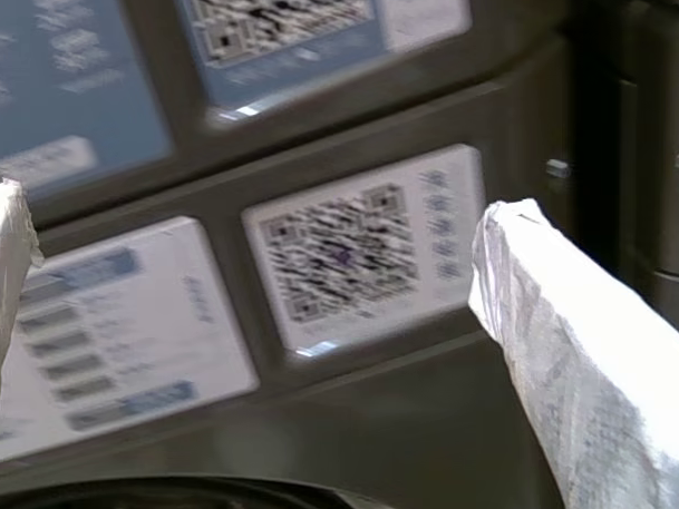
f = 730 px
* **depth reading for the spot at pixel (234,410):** 16.2 inches
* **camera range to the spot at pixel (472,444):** 18.3 inches
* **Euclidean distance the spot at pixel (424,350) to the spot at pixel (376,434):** 2.7 inches
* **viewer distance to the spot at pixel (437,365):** 16.5 inches
